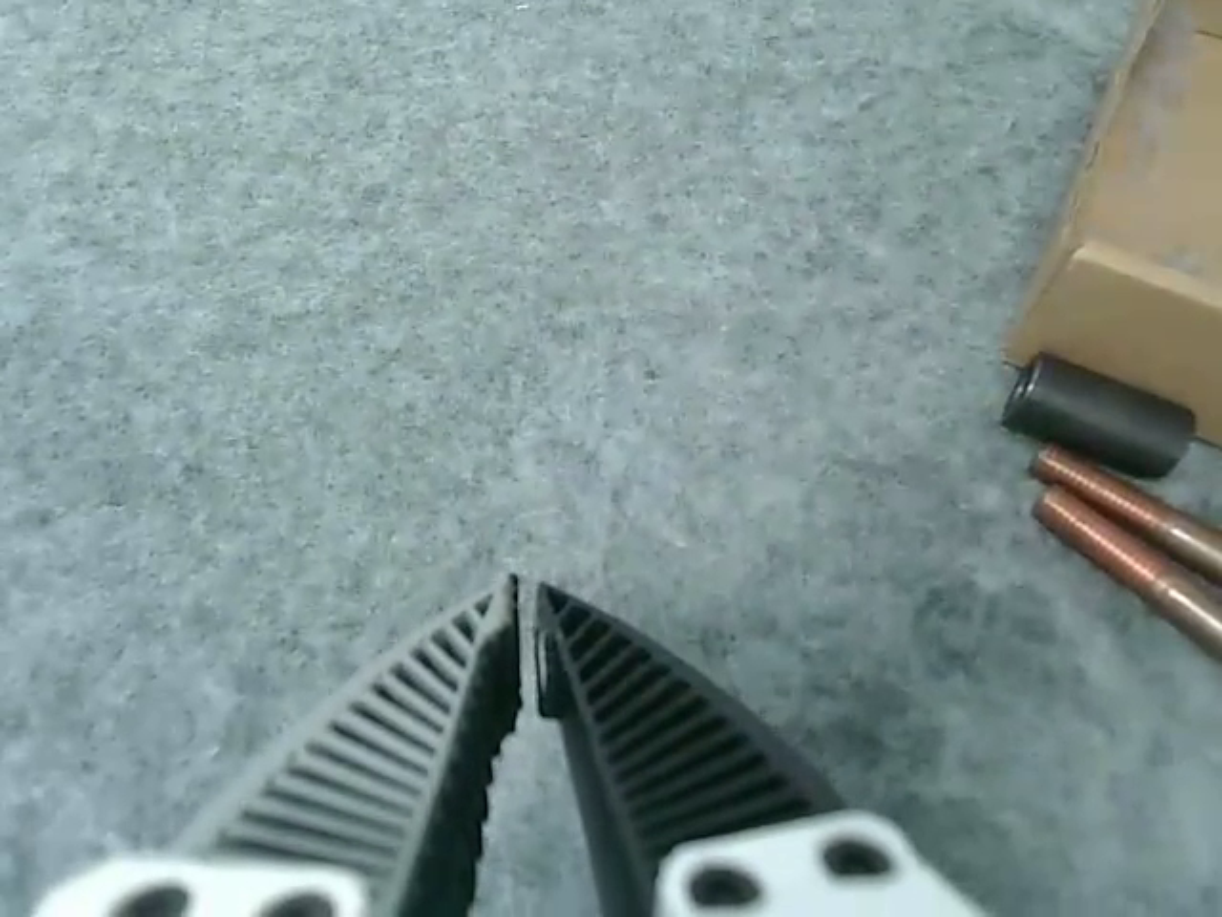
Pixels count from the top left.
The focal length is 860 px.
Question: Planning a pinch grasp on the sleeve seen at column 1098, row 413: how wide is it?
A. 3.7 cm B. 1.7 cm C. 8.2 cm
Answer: B

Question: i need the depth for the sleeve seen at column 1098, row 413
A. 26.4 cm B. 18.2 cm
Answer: B

